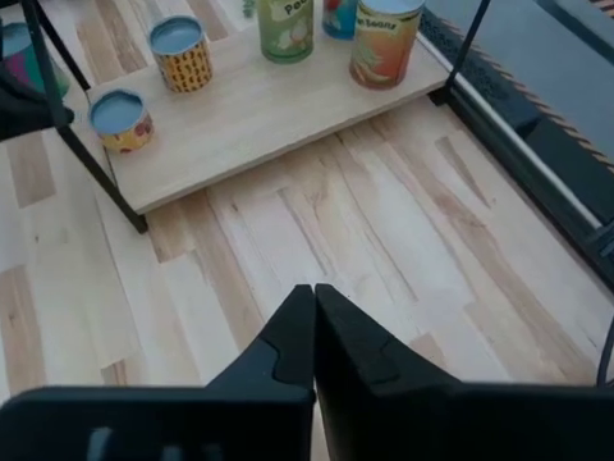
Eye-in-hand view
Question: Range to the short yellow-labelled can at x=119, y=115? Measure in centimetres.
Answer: About 45.8 centimetres from the camera.

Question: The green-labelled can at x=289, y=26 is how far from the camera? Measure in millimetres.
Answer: 466 millimetres.

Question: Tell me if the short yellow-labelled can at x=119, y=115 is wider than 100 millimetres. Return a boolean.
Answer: false

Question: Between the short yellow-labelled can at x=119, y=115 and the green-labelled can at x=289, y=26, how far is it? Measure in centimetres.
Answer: roughly 21.5 centimetres

